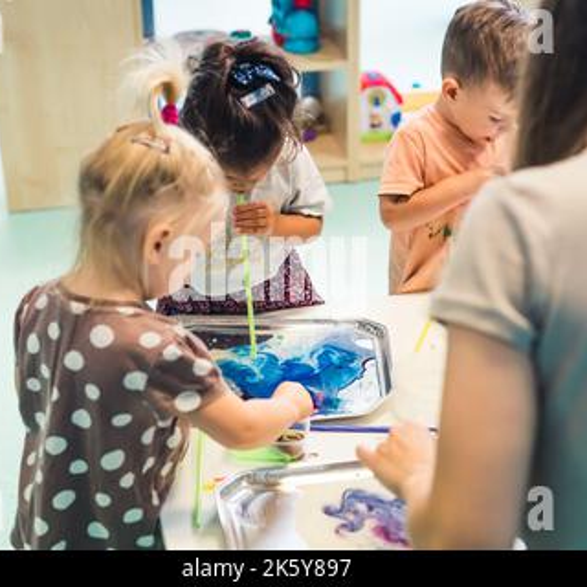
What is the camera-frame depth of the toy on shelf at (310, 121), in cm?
306.1
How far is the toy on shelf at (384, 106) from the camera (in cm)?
298.0
